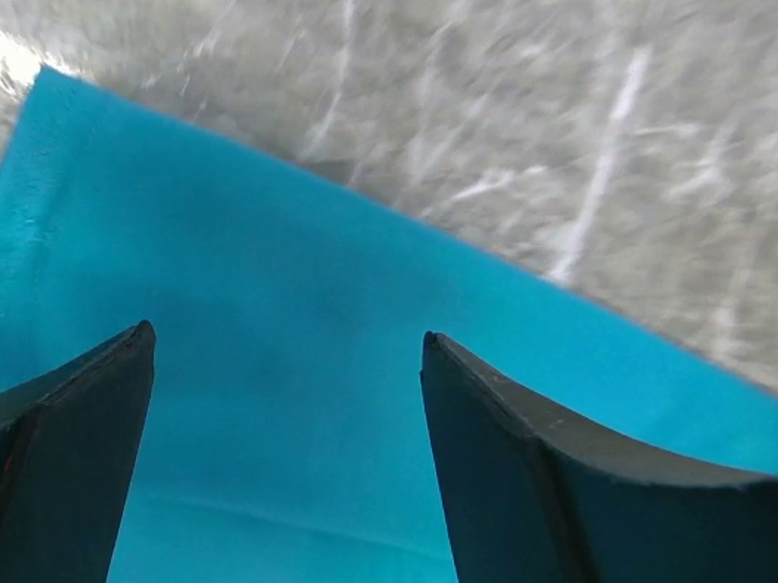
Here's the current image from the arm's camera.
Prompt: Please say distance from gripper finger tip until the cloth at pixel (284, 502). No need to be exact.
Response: The distance from the fingertips to the cloth at pixel (284, 502) is 4 in.

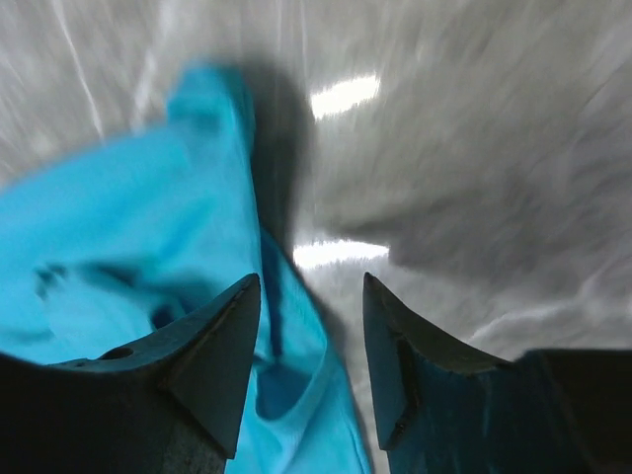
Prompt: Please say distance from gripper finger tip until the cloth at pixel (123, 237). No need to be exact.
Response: The distance from the fingertips to the cloth at pixel (123, 237) is 4 in.

